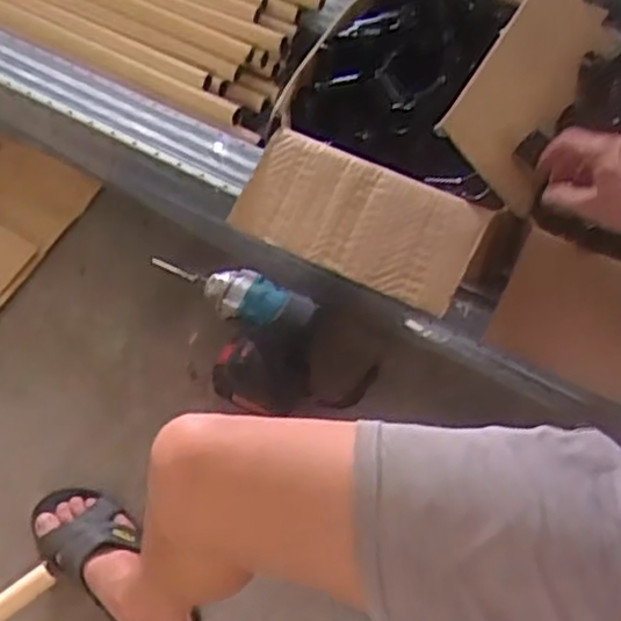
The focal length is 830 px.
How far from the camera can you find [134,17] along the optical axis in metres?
1.126

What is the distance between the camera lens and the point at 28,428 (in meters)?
1.072

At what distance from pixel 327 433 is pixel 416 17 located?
25.40 inches

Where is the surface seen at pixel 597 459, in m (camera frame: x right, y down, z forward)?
(0.189, 0.098, 0.543)

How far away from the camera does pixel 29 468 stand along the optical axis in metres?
1.041

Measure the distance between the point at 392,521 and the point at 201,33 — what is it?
0.820 meters

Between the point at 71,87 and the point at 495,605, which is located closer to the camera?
the point at 495,605

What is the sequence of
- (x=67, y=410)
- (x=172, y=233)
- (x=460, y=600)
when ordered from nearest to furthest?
1. (x=460, y=600)
2. (x=67, y=410)
3. (x=172, y=233)

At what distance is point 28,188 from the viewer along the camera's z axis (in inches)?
49.76

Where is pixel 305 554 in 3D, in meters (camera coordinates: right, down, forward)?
(-0.003, 0.166, 0.559)

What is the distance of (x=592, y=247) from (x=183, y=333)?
54.5 cm

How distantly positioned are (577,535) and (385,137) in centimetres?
56.2

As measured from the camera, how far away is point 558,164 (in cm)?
75.1

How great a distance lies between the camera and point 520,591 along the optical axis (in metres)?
0.500

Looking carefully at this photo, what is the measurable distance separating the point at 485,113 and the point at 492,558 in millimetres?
528

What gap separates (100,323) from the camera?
1150 mm

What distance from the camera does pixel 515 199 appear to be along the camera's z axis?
2.926 feet

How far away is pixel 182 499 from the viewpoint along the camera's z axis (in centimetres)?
55.1

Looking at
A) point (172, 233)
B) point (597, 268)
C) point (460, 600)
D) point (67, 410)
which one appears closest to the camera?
point (460, 600)

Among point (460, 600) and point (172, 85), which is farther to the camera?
point (172, 85)

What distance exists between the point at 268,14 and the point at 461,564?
89.4cm

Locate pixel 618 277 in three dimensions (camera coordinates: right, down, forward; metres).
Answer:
(0.311, -0.033, 0.836)
